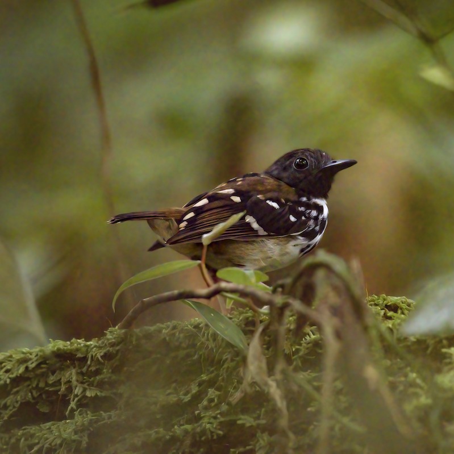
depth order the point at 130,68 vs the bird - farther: The point at 130,68.
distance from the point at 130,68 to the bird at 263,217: 20 centimetres.
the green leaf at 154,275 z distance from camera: 34 centimetres.
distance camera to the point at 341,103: 56 centimetres.
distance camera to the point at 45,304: 57 centimetres.
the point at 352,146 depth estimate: 58 centimetres.
